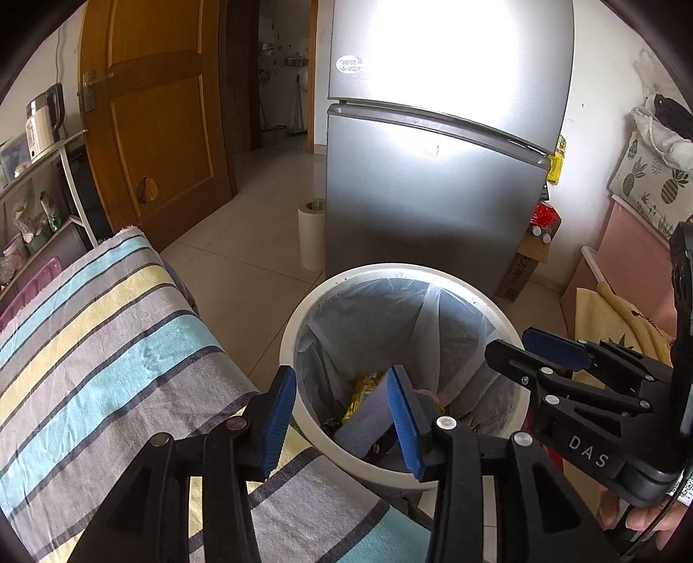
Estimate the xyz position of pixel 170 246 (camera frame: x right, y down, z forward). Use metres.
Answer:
(-0.877, -0.287, 1.118)

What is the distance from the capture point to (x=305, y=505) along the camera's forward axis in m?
0.108

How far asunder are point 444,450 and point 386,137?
1.782 feet

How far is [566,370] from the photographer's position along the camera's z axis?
100 mm

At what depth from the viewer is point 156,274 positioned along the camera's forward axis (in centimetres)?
22.9

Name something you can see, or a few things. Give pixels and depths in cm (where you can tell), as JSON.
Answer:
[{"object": "silver fridge", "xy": [433, 173], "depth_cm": 46.8}, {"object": "wooden door", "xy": [156, 117], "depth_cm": 72.9}, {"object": "white trash bin", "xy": [303, 312], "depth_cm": 25.5}, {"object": "white foam net", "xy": [368, 416]}, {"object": "striped cloth table", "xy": [95, 347]}, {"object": "paper roll", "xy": [312, 234], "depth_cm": 88.9}]

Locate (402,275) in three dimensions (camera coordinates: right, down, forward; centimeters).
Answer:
(7.0, -3.3, 31.1)

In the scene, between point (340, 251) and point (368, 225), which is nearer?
point (368, 225)

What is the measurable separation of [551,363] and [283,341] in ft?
0.672

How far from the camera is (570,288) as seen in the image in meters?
0.862

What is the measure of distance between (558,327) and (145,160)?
191.4 centimetres

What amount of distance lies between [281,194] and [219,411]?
1590 mm

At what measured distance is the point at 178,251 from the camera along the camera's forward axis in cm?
108.7

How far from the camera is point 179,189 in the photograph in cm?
105.0

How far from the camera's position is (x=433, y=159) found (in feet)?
1.468

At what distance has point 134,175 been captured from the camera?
0.781 metres

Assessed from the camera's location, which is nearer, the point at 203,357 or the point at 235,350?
the point at 203,357

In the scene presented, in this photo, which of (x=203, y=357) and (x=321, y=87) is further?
(x=321, y=87)
